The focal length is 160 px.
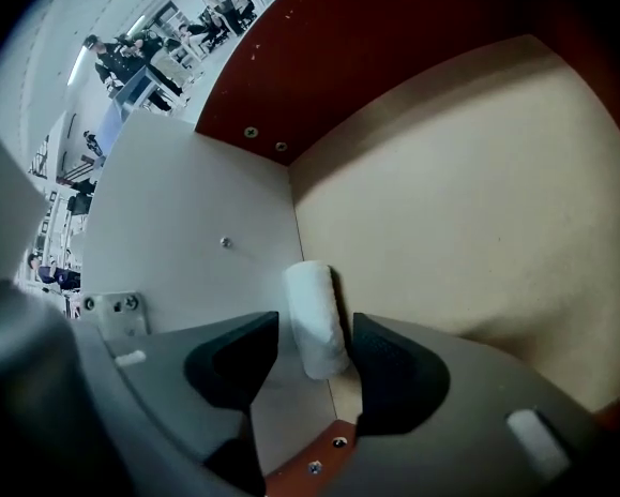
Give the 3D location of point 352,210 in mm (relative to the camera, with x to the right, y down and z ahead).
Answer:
(29, -26, 106)

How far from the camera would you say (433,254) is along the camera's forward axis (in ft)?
0.244

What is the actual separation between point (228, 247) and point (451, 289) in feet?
0.429

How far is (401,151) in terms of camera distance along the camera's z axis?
0.273 ft

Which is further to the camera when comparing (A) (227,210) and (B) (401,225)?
(A) (227,210)

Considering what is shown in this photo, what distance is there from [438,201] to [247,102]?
5.59 inches

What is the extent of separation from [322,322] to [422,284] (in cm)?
6.4

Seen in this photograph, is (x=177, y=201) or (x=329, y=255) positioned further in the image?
(x=329, y=255)

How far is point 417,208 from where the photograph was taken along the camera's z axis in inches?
3.14

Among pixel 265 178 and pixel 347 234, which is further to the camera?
pixel 265 178

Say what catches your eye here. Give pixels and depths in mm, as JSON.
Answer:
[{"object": "white side wall", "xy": [190, 213], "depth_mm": 85}, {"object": "small white roll", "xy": [317, 316], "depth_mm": 102}]

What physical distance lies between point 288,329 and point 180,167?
0.480ft

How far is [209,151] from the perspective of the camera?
0.112m

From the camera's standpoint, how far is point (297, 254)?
0.434 feet

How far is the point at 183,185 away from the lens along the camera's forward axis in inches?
3.34

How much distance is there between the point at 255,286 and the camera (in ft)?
0.335

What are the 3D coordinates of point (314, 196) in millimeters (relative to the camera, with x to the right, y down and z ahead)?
(3, -43, 129)

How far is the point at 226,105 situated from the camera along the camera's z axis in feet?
0.283
